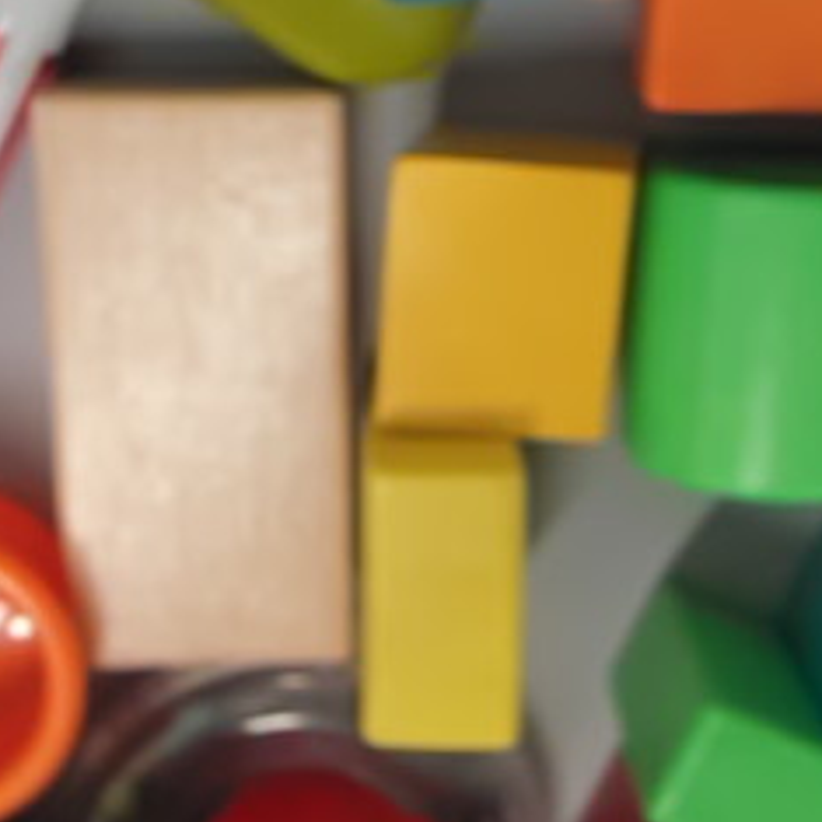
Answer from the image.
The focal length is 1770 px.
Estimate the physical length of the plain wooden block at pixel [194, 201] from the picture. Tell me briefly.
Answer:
Roughly 0.088 metres at its longest.
